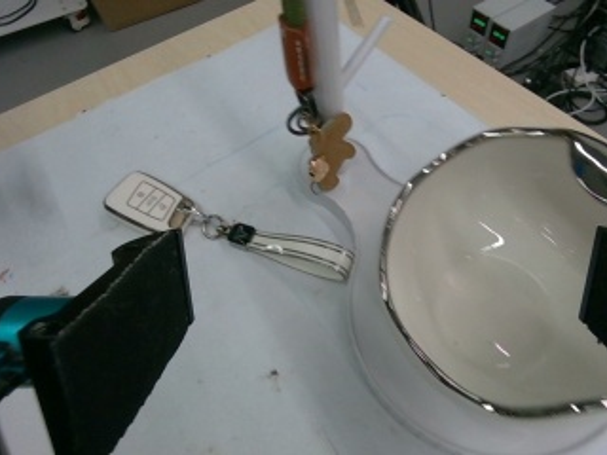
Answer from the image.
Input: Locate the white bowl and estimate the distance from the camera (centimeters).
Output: (518, 285), 23.4 cm
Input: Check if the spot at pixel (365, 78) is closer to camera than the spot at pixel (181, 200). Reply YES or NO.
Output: NO
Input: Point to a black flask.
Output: No black flask visible
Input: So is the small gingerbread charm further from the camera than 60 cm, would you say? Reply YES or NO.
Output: NO
